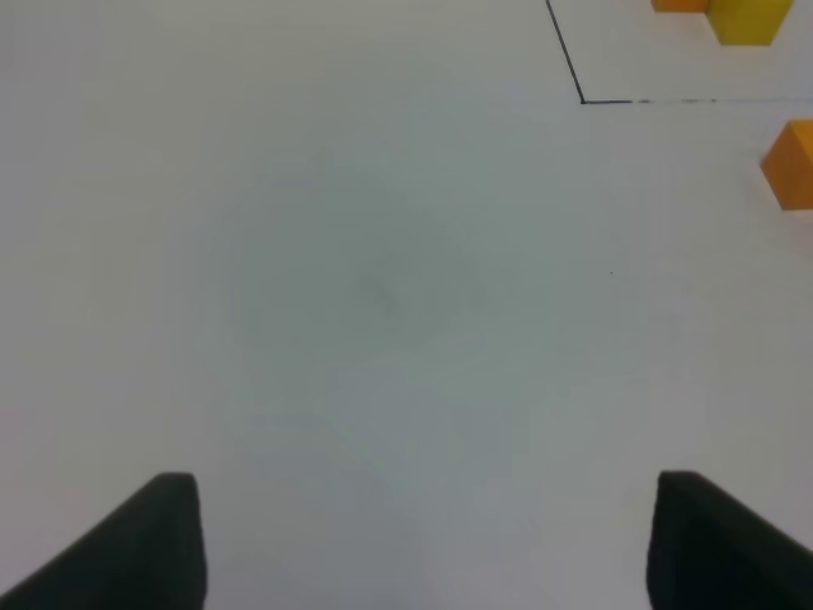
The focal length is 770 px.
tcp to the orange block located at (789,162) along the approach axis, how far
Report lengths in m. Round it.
0.36 meters.
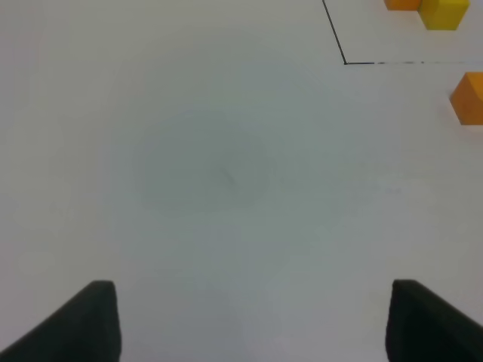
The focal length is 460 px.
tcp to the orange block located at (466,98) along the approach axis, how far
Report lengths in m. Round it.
0.36 meters.
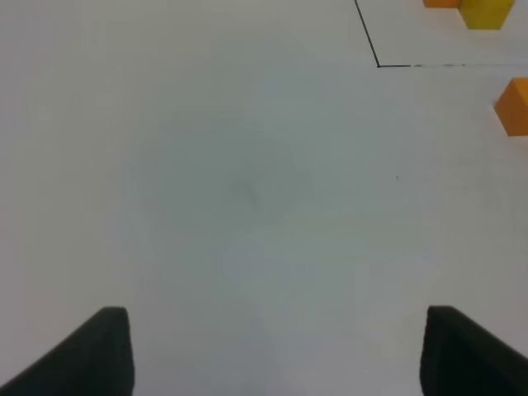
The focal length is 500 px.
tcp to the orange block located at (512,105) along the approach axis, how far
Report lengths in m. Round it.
0.36 meters.
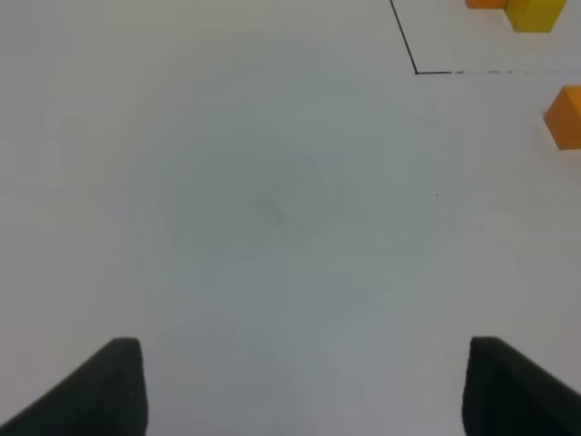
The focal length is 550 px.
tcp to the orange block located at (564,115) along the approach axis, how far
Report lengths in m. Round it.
0.36 meters.
